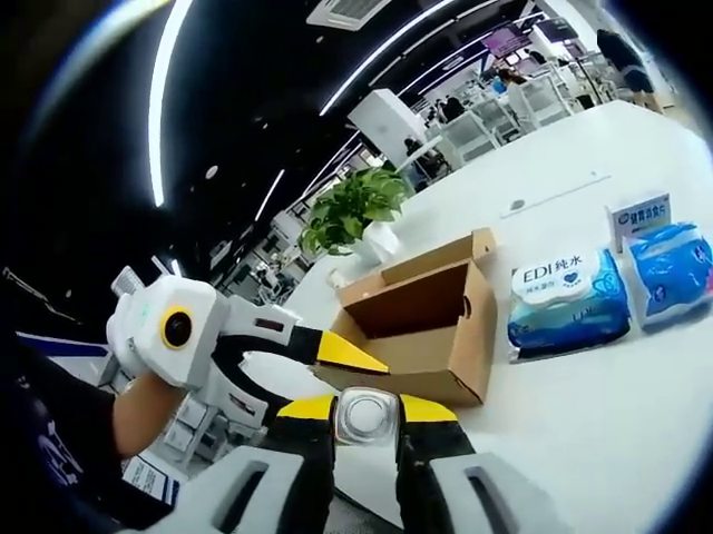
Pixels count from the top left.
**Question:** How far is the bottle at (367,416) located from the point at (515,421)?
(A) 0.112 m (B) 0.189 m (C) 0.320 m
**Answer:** B

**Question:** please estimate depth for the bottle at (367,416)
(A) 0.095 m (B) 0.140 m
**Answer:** A

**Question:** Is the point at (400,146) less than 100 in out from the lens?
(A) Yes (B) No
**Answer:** B

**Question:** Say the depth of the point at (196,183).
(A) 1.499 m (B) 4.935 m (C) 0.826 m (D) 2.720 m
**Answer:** D

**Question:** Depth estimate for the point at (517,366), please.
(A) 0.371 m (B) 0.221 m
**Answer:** B

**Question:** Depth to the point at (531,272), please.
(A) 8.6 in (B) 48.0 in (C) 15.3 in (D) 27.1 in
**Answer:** A

